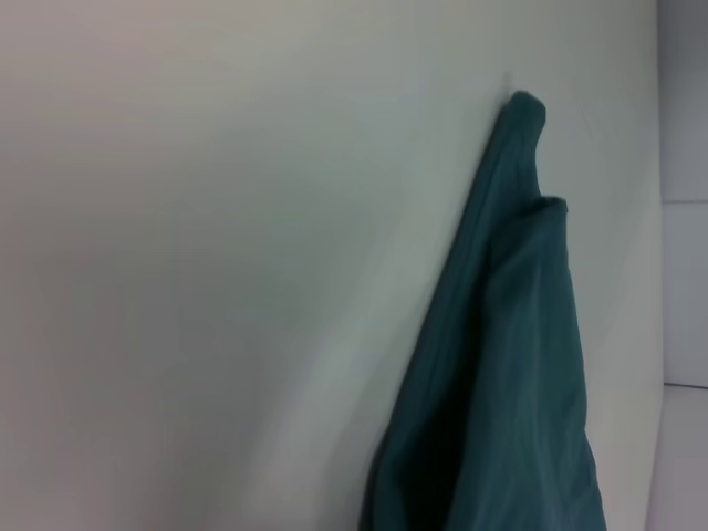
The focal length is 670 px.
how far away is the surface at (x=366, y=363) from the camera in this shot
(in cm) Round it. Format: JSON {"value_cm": 19}
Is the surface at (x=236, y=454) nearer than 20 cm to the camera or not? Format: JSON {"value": true}
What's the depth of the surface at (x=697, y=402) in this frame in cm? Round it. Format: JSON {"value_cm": 114}
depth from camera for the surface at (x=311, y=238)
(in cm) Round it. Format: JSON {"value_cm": 16}
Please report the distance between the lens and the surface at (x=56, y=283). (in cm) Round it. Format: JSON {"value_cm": 10}
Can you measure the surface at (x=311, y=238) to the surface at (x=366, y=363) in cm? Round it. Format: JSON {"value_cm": 5}
